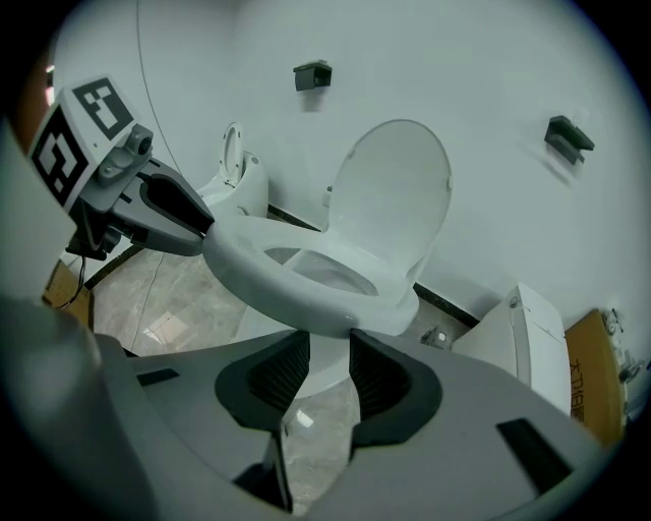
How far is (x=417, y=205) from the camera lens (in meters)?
0.37

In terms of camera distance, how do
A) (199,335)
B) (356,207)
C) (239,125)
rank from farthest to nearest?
1. (239,125)
2. (199,335)
3. (356,207)

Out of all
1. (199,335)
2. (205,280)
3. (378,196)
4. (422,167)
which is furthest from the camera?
(205,280)

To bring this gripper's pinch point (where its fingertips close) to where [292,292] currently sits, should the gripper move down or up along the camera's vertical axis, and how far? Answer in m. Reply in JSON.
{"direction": "up", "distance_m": 0.027}

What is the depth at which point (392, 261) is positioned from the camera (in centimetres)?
46.9

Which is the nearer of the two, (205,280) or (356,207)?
(356,207)

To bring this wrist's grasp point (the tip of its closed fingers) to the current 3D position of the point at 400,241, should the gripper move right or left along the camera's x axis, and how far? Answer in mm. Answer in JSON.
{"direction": "right", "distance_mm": 224}

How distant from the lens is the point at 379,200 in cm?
42.9

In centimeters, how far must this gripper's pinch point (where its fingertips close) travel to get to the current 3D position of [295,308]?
2.2

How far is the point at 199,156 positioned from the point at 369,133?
1.54m

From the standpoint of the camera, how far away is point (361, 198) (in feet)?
1.50

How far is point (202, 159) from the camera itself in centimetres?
104.9

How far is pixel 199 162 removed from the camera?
1.04 meters

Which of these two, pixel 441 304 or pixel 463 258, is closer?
pixel 463 258

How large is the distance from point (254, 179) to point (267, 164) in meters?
0.37

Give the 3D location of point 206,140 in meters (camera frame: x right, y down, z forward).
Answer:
(-1.089, -1.047, 0.981)

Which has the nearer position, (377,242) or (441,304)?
(377,242)

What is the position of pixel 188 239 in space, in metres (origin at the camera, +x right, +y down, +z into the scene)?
(-0.133, -0.016, 0.118)

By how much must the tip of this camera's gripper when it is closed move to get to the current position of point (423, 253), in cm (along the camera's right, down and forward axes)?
(28.4, -6.1, 29.6)

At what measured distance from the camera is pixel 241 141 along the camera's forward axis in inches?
27.53

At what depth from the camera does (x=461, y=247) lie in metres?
0.60

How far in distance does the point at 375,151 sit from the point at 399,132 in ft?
0.27

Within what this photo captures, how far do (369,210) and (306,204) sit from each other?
731mm

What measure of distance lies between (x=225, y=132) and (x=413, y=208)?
4.029 ft

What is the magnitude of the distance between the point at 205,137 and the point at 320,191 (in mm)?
1229

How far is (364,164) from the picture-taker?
41.2 centimetres

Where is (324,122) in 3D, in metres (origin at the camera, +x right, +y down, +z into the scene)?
(-0.014, -0.723, 0.678)
